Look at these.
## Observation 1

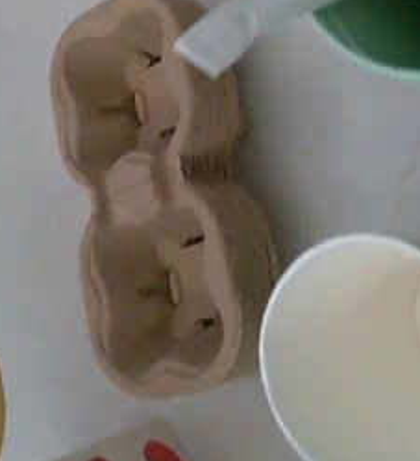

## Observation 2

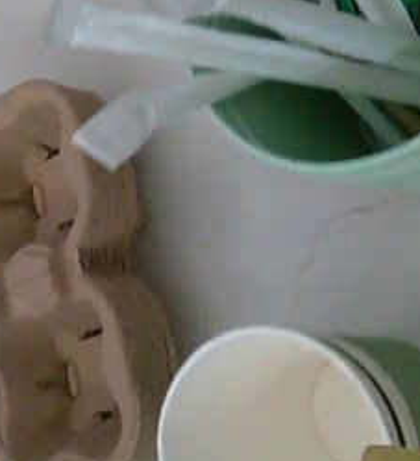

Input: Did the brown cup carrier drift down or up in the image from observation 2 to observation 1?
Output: up
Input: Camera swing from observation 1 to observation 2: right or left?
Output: right
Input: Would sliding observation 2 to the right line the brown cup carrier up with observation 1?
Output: yes
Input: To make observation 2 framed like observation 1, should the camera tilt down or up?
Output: down
